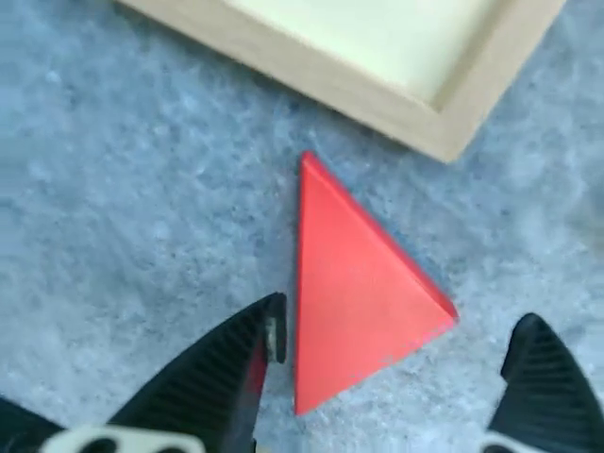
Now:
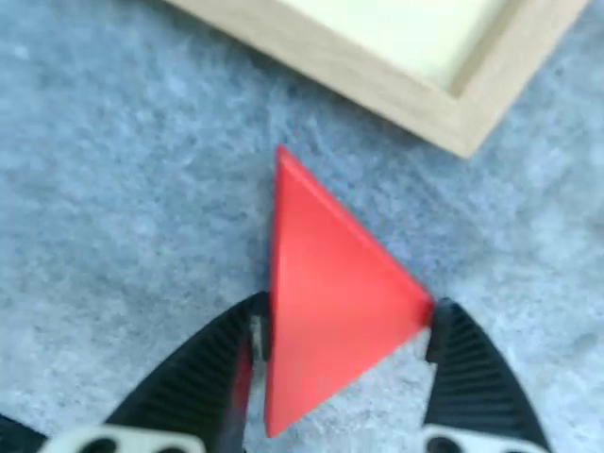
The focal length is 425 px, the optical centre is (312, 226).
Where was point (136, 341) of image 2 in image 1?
[152, 338]
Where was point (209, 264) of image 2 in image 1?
[220, 265]
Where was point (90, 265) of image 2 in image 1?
[111, 267]
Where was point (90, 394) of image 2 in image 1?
[109, 390]
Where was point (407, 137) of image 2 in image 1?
[395, 145]
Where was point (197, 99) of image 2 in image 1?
[208, 115]
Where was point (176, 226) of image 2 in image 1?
[189, 230]
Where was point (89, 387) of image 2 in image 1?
[108, 382]
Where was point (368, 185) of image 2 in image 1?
[363, 188]
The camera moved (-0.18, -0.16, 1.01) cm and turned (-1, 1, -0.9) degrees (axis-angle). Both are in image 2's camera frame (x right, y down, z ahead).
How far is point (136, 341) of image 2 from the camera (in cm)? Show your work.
In image 1: (152, 338)
Lens distortion: small
Corrected for the turn = (152, 338) rotated by (1, -1, 0.9) degrees = (143, 328)
Parallax in y = 328 - 341 = -13 px
Pixels from centre = 328 - 226 = 102 px
Depth = (focal length * move down - pixels from centre * move ahead) / parallax = (425 * (-0.16) - 102 * 1.01) / (-13) = (-68 - 103.02) / (-13) = -171.02 / (-13) = 13.2 cm
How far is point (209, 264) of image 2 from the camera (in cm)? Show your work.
In image 1: (220, 265)
Lens distortion: small
Corrected for the turn = (220, 265) rotated by (1, -1, 0.9) degrees = (212, 256)
Parallax in y = 256 - 264 = -8 px, too small to triangulate
Depth ≈ 11.9 cm
